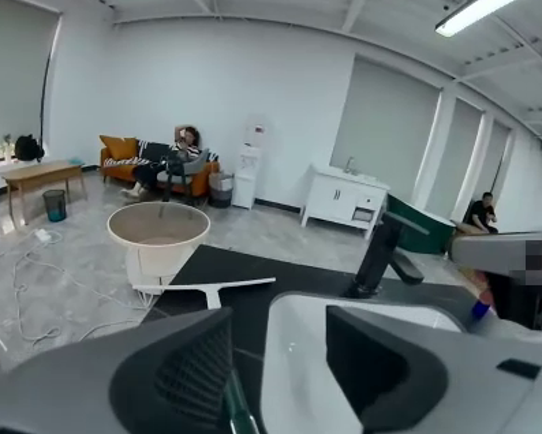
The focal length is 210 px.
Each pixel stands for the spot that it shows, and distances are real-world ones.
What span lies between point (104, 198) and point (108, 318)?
186.9 centimetres

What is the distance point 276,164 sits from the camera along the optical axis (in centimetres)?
288.2

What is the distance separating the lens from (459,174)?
8.821ft

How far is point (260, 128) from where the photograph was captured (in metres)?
2.519

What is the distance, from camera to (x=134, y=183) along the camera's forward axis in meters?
2.739

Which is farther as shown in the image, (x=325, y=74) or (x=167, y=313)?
(x=325, y=74)

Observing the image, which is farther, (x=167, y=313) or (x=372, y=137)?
(x=372, y=137)

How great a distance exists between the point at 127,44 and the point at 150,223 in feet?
10.859

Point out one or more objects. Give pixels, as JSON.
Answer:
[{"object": "handle", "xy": [238, 422]}]

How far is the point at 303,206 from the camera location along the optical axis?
2972mm

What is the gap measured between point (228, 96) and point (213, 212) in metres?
1.631

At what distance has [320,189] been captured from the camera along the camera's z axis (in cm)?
248.3

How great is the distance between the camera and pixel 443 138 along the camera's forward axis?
8.065ft

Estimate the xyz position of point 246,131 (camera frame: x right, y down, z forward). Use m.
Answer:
(-0.325, -1.106, 2.540)

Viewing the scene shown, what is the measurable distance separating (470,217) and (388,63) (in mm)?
3084

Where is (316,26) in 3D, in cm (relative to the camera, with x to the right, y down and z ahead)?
(55.1, -244.4, 201.8)

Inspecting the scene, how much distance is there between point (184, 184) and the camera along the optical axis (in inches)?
78.27
